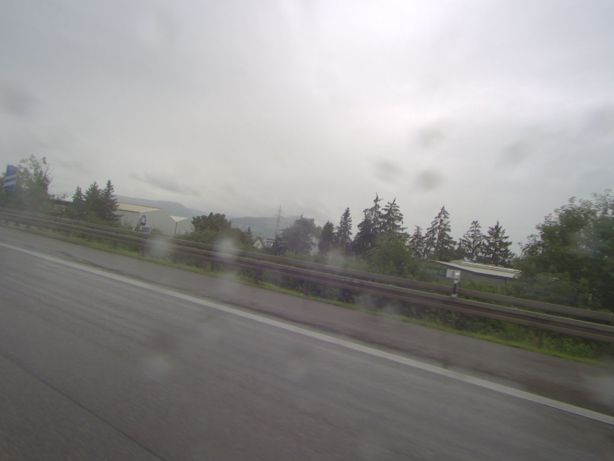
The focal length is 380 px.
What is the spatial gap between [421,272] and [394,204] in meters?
55.4

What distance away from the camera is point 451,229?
70448 mm

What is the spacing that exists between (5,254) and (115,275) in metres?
20.2

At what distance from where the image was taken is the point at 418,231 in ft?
231

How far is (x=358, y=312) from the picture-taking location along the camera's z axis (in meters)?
9.01

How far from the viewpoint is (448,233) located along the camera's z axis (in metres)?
72.7

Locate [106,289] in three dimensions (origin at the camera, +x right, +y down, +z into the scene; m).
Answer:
(-3.91, 1.11, 7.49)

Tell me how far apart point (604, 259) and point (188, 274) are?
1339 centimetres

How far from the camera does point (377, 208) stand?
69.1m

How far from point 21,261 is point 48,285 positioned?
23.0 meters

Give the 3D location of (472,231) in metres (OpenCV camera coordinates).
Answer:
(33.91, 0.13, 76.71)

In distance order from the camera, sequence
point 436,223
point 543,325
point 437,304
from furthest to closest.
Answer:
point 436,223 > point 437,304 > point 543,325

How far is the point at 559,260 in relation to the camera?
13.6 metres

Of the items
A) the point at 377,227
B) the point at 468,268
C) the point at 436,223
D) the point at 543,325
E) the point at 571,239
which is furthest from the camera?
the point at 436,223

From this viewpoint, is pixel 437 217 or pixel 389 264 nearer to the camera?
pixel 389 264

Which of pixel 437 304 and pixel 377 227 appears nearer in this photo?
pixel 437 304

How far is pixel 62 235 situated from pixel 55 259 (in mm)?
8941

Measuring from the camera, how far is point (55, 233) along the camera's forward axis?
62.9ft

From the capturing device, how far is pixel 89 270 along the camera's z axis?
10.0 meters

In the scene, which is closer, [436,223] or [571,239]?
[571,239]

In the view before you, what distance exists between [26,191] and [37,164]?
1.86 metres

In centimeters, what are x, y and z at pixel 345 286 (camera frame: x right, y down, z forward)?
(105, 144, 1011)

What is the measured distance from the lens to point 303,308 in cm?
848
